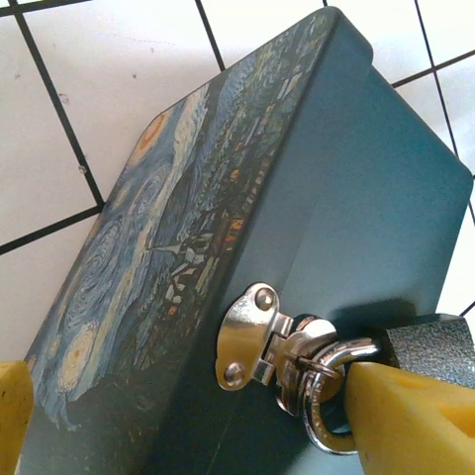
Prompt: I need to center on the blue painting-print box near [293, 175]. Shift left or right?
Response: I'm going with right.

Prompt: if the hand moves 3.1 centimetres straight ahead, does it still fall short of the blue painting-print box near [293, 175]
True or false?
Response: false

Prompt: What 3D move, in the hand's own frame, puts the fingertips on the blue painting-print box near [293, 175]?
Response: Shift 2.3 centimetres to the right, 4.6 centimetres up and 1.5 centimetres forward.

